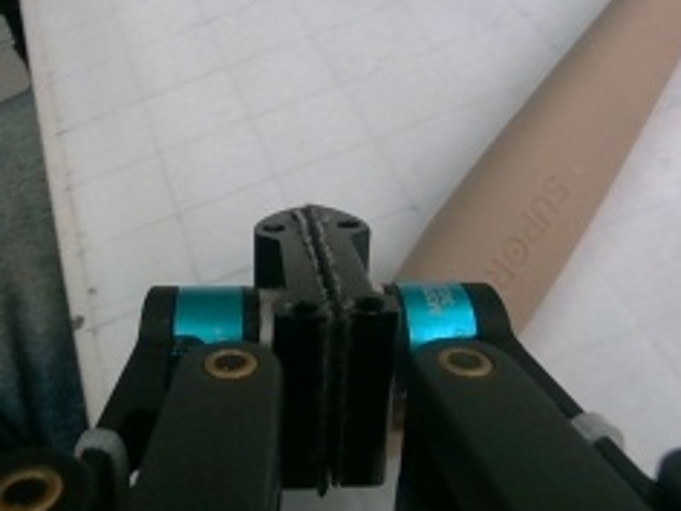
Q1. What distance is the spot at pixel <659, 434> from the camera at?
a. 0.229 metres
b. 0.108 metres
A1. b

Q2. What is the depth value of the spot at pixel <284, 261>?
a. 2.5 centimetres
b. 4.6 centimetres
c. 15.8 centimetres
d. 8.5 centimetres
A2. d

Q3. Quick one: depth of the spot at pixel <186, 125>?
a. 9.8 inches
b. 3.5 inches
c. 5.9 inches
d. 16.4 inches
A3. c

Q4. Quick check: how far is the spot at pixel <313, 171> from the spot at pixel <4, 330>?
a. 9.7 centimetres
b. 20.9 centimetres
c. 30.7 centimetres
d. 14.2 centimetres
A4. d

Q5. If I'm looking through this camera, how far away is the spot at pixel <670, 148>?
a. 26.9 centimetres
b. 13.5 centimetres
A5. b

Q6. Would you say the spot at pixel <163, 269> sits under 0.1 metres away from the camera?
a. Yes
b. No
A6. b

